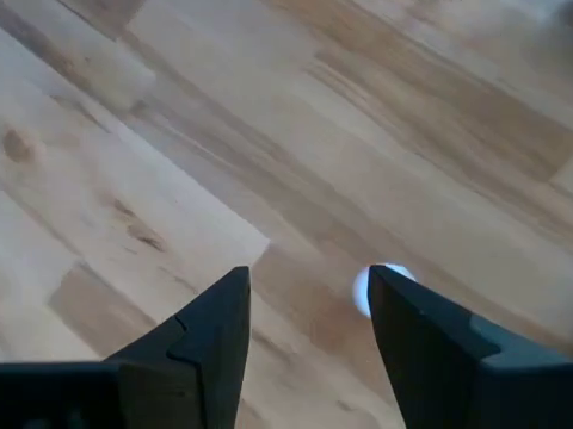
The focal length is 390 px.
Depth estimate for the spot at <289, 339>, please. Use inches.

About 9.6 in

Assess if the spot at <184, 333> is at a larger distance from the camera than the spot at <314, 249>.

No

What's the depth to the spot at <262, 250> in inches?

About 10.0 in

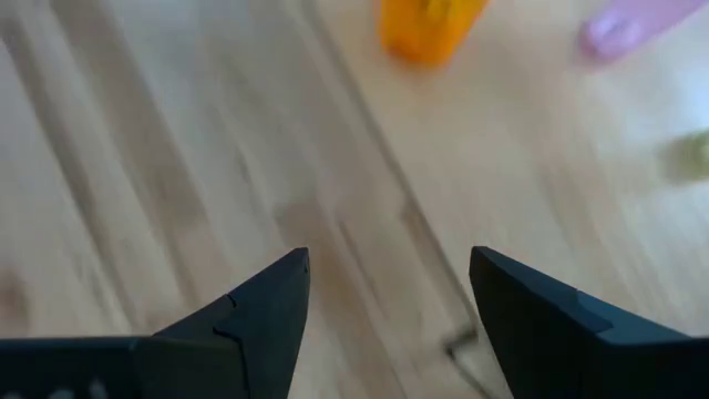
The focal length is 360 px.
Depth estimate for the spot at <513, 251>, please. Use inches.

About 5.9 in

Assess if the spot at <382, 256> is at a larger distance from the camera than the spot at <280, 299>.

Yes

What's the depth to the spot at <419, 30> in inches?

About 5.9 in

